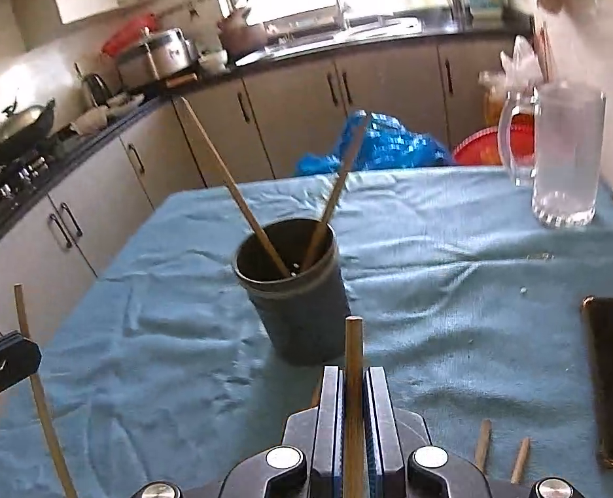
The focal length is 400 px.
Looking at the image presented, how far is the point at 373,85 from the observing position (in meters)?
1.348

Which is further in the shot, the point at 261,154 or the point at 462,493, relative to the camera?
the point at 261,154

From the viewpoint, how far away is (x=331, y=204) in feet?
0.966

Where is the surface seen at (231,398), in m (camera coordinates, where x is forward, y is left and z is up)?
(0.327, 0.067, -0.128)

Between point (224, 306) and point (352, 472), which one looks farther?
point (224, 306)

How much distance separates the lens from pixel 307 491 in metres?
0.069

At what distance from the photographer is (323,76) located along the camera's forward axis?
4.518ft

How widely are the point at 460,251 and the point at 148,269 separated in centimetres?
40.4

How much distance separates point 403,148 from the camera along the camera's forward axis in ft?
2.398

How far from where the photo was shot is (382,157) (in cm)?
74.1

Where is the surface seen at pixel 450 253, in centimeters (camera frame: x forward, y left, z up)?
(40.0, -14.9, -0.3)

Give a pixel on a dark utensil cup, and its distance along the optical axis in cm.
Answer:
[299, 306], 29.2 cm

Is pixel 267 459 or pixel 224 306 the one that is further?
pixel 224 306

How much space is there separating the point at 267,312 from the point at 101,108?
153.1 centimetres

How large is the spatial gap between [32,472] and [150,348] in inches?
7.91

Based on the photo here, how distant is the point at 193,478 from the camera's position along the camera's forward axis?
0.271 metres

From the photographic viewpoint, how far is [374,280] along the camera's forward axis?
399mm

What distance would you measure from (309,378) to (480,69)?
1274 mm

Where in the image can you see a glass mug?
(562,155)
